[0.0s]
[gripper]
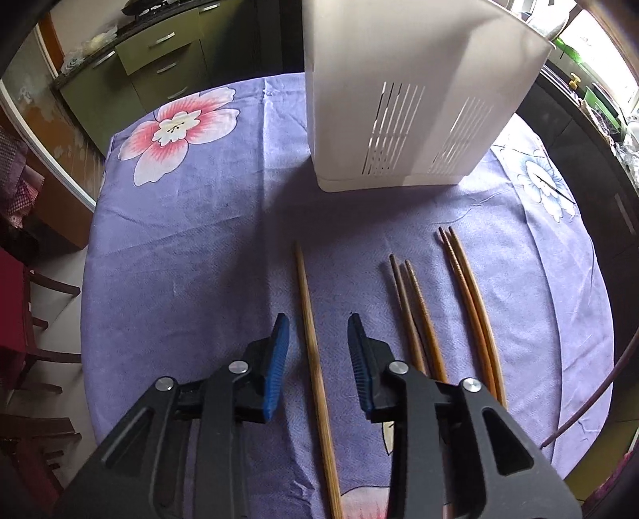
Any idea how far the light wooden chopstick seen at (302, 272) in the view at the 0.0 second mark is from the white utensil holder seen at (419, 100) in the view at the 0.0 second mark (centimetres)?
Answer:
12
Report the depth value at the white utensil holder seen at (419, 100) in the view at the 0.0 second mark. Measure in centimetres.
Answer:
10
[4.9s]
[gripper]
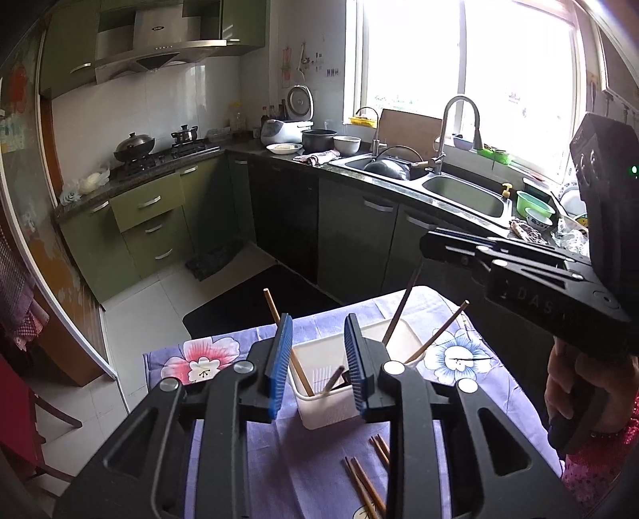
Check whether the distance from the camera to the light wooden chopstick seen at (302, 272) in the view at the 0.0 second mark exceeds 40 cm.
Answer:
No.
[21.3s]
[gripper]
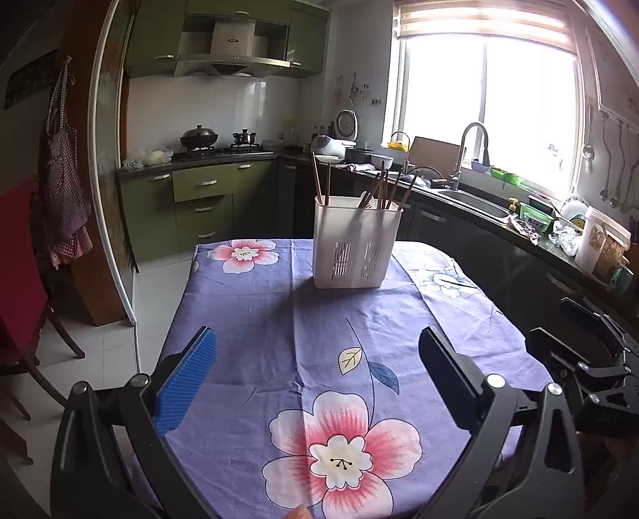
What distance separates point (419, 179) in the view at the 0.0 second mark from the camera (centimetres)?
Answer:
18
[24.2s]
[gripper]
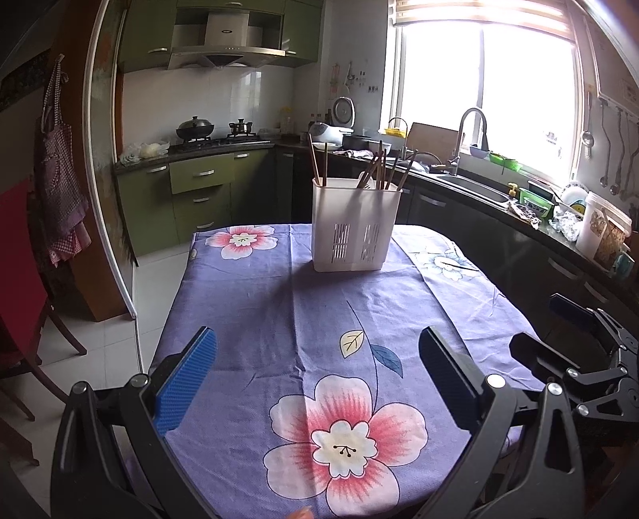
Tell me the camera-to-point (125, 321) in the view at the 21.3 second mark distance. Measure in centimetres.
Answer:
115
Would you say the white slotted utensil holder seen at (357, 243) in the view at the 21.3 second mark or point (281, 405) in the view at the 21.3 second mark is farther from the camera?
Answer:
white slotted utensil holder seen at (357, 243) in the view at the 21.3 second mark
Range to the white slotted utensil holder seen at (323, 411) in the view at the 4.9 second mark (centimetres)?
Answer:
23
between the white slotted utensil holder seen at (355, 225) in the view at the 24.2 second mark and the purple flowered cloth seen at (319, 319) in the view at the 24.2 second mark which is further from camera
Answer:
white slotted utensil holder
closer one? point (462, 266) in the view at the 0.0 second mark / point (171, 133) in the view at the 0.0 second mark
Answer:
point (462, 266) in the view at the 0.0 second mark
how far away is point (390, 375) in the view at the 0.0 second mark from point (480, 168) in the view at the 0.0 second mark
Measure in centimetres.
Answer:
23
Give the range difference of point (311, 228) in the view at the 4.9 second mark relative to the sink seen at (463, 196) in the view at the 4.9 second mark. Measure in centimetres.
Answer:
27
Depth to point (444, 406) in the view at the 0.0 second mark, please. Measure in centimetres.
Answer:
6
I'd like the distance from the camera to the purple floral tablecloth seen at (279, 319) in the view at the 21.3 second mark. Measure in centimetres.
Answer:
37
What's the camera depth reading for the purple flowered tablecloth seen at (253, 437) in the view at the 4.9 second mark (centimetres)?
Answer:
28
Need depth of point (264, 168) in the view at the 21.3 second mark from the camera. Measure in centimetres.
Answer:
184
